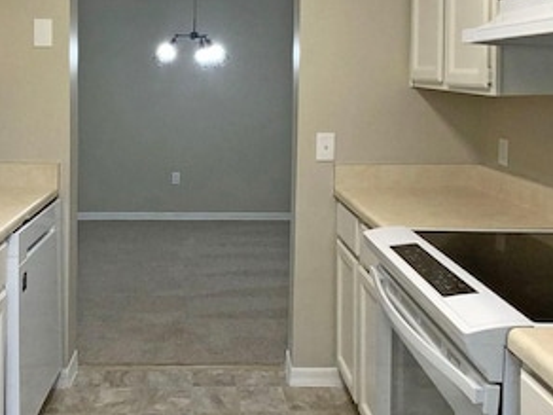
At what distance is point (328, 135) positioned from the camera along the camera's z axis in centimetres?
355

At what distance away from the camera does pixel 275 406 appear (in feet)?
11.3

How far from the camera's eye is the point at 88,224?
7.81 metres

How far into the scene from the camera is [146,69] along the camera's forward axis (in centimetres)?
801

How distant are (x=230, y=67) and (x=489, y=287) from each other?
649 cm

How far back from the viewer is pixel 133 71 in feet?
26.2

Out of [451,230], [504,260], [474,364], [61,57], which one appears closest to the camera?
[474,364]

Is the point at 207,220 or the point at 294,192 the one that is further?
the point at 207,220

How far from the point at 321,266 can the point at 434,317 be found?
6.14ft

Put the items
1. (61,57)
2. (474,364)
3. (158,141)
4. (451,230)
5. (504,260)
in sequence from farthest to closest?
(158,141), (61,57), (451,230), (504,260), (474,364)

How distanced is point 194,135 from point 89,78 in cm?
118

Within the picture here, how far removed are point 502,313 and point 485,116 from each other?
2092 mm

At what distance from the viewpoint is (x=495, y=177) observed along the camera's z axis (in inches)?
132

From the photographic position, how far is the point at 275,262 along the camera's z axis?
6326mm

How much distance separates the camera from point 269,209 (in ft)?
27.1

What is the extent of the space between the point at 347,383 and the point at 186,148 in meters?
5.10

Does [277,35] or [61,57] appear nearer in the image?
[61,57]

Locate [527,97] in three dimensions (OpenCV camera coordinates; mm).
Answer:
(918, -406, 3063)

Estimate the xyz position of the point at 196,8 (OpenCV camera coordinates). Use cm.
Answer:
(-81, -198, 799)

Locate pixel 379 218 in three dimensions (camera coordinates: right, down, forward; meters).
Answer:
(0.34, 0.04, 2.75)

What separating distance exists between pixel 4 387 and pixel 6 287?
0.34 metres

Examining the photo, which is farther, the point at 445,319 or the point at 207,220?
the point at 207,220

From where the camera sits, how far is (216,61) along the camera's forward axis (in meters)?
8.05
